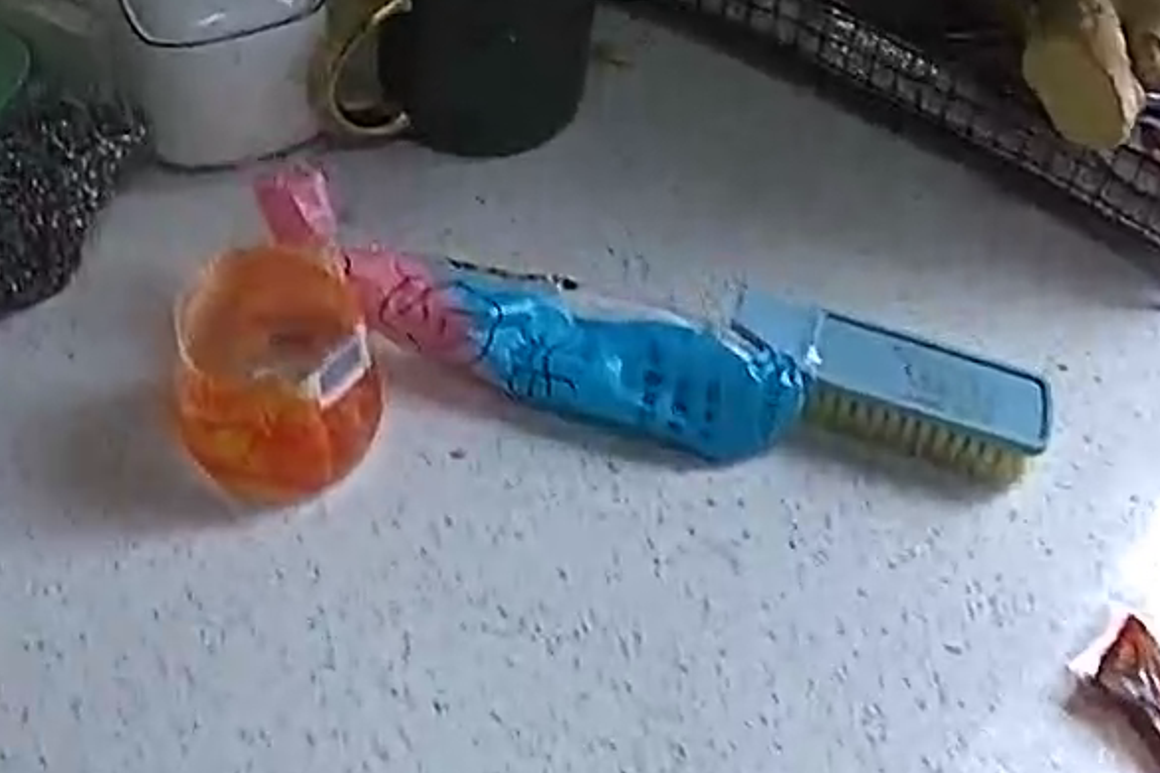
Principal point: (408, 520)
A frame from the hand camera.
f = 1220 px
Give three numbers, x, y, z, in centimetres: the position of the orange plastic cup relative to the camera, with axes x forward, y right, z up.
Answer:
(33.4, -4.3, 3.9)
